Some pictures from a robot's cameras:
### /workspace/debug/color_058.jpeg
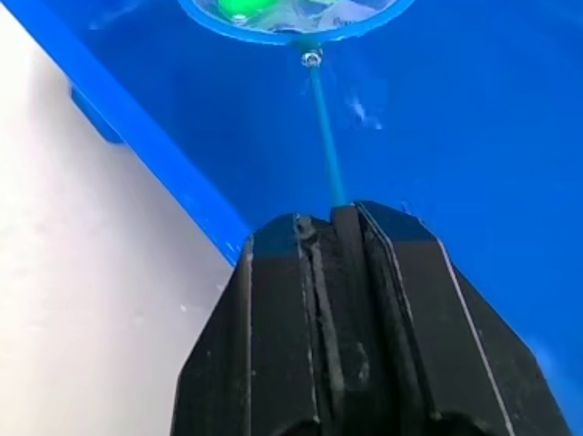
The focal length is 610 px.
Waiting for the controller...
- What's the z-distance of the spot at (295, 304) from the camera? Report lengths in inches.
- 2.6 in.
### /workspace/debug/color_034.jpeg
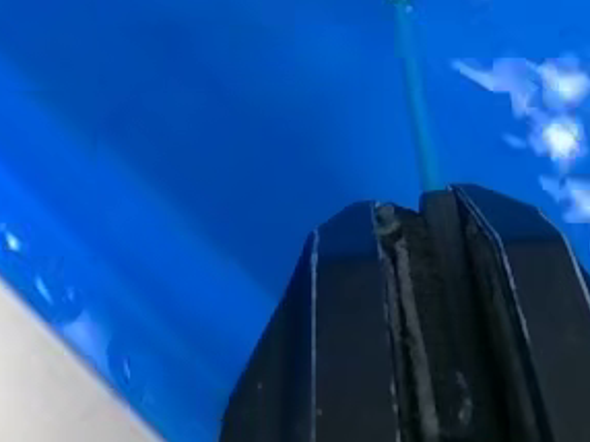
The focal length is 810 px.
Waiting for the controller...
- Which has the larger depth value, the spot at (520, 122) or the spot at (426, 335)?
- The spot at (520, 122).
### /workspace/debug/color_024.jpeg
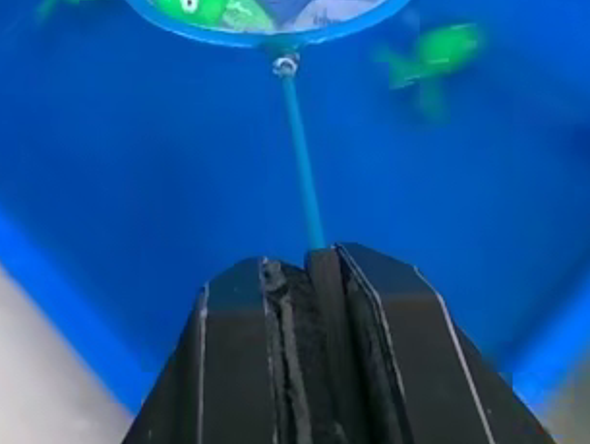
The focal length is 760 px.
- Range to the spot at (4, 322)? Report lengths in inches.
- 10.0 in.
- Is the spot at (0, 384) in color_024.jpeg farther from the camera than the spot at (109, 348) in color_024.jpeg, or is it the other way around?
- The spot at (0, 384) in color_024.jpeg.
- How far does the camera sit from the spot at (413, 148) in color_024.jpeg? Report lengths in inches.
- 9.9 in.
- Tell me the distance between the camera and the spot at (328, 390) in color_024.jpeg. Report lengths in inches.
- 2.7 in.
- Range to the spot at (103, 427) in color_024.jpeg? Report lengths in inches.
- 9.3 in.
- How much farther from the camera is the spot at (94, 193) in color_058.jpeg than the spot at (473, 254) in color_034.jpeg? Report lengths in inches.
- 7.0 in.
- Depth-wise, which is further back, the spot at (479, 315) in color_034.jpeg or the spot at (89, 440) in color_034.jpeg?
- The spot at (89, 440) in color_034.jpeg.
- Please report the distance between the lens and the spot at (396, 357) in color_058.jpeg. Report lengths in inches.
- 2.4 in.
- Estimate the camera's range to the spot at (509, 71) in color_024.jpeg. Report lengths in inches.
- 10.2 in.
